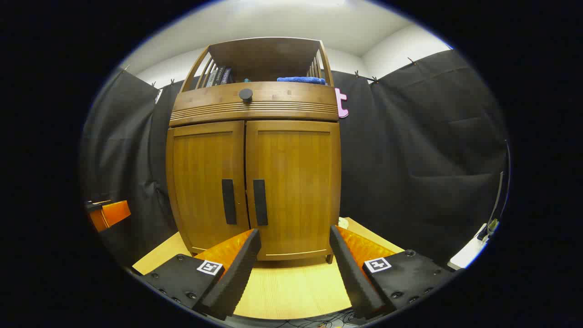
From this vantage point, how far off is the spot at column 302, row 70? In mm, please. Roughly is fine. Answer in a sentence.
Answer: From the lens, the spot at column 302, row 70 is about 722 mm away.
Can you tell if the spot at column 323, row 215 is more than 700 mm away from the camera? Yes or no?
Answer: no
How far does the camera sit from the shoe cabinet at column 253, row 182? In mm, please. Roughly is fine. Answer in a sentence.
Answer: Measured from the camera, the shoe cabinet at column 253, row 182 is 384 mm away.
